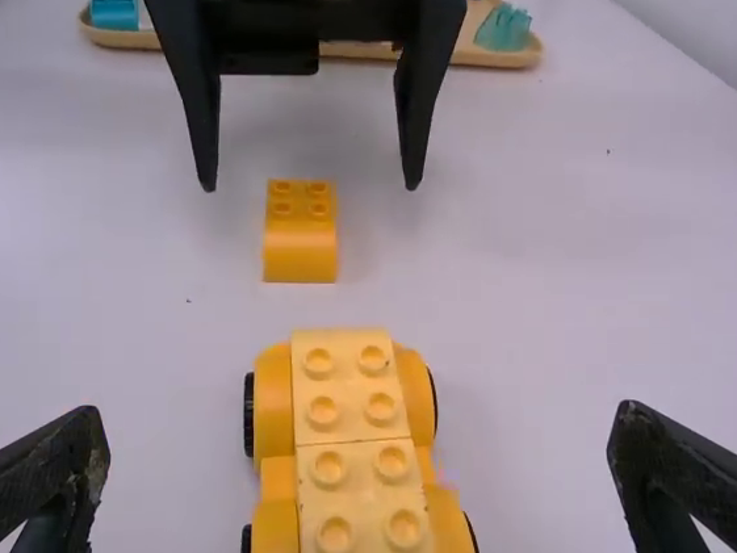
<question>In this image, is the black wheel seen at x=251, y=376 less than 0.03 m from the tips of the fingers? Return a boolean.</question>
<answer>false</answer>
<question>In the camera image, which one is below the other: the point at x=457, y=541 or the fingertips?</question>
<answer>The point at x=457, y=541 appears below the fingertips in the camera image.</answer>
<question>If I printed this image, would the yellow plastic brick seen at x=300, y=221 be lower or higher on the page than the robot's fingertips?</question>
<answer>In the image, the yellow plastic brick seen at x=300, y=221 appears higher than the robot's fingertips.</answer>
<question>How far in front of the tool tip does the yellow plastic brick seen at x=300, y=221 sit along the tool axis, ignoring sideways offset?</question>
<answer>Around 13.9 cm forward.</answer>
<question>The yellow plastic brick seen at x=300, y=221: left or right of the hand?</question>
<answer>Pretty sure it's left.</answer>
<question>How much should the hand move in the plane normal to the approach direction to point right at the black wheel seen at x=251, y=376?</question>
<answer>The gripper should go 3.4 cm left and 3.5 cm down.</answer>
